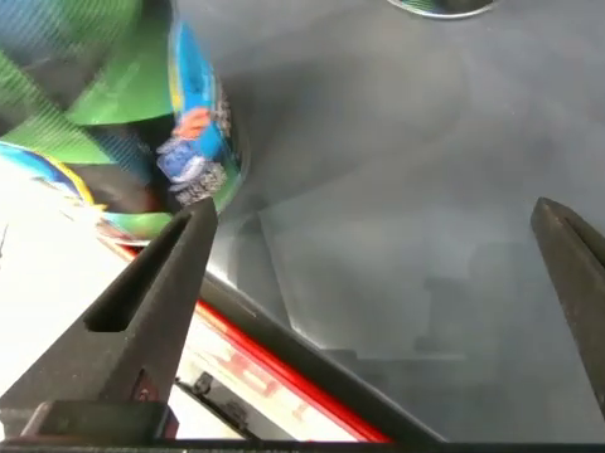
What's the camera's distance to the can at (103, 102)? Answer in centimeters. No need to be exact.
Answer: About 8 cm.
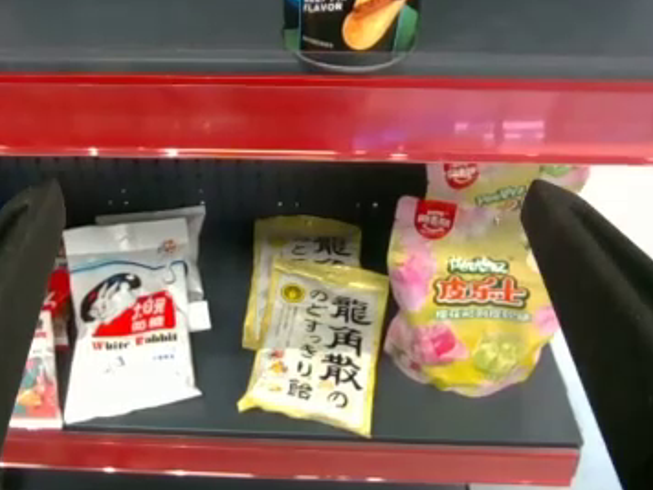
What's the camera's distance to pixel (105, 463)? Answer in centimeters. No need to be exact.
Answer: About 59 cm.
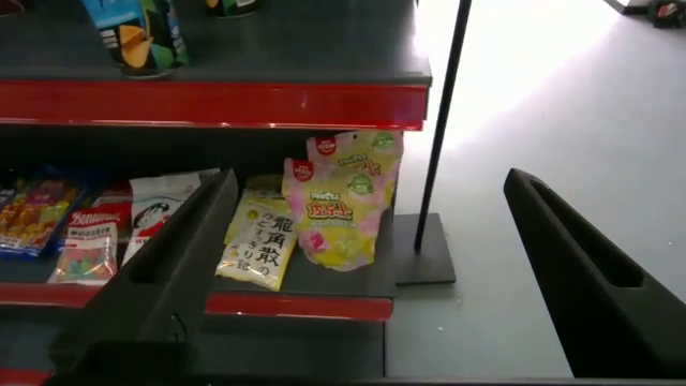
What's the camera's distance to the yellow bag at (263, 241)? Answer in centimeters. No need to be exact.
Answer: About 67 cm.
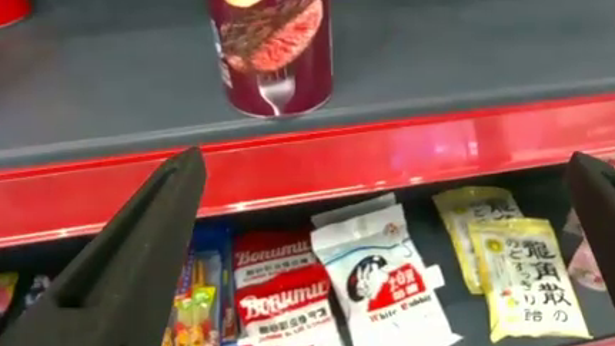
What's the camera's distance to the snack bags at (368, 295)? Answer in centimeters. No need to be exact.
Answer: About 60 cm.
